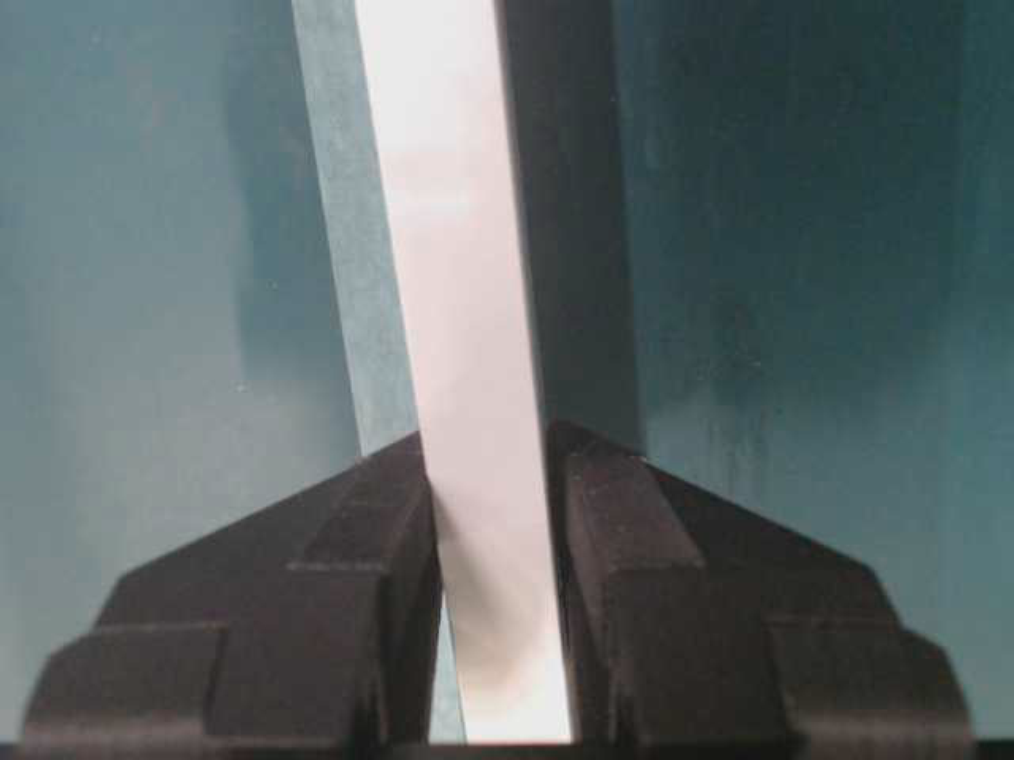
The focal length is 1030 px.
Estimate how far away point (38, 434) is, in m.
0.169
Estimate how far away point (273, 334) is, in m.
0.161
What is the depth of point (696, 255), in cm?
15.4
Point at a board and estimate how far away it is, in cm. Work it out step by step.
Pixel: (452, 238)
Opposite edges: (412, 375), (532, 361)
Size in pixels = sqrt((532 - 412)^2 + (375 - 361)^2) = 121 px
Actual size: about 1.4 cm
Distance = focal length * actual size / size in pixels = 1030 * 1.4 / 121 = 11.9 cm
